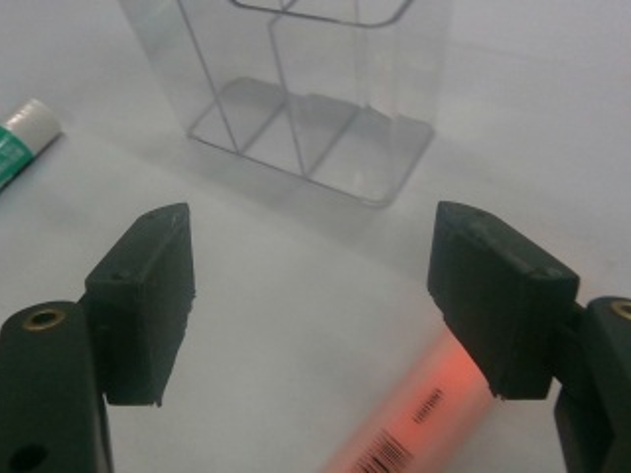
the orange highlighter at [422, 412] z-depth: 13.0cm
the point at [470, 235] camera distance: 8.8cm
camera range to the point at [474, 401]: 13.2cm
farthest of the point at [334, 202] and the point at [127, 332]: the point at [334, 202]
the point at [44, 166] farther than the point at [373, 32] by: 11.6cm
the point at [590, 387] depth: 6.8cm
